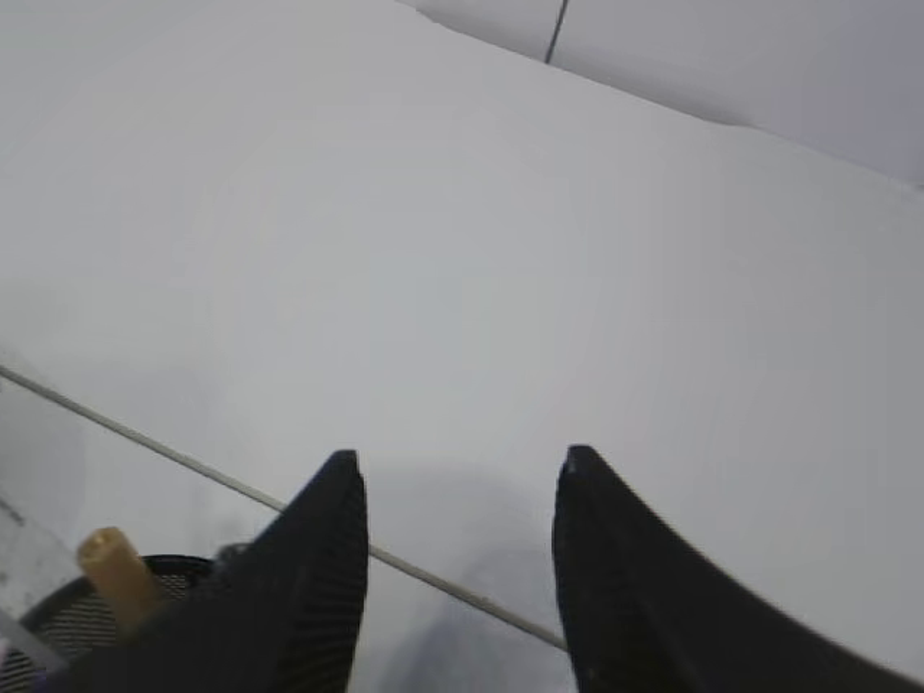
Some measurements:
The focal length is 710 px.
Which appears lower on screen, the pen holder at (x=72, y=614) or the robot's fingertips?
The pen holder at (x=72, y=614) is lower in the 2D image.

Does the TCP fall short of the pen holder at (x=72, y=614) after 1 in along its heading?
yep

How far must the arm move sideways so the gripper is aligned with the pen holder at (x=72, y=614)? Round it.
Roughly 10 cm left for the pen holder at (x=72, y=614).

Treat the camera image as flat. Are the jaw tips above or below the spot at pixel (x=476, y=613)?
The jaw tips appear above the spot at pixel (x=476, y=613) in the camera image.

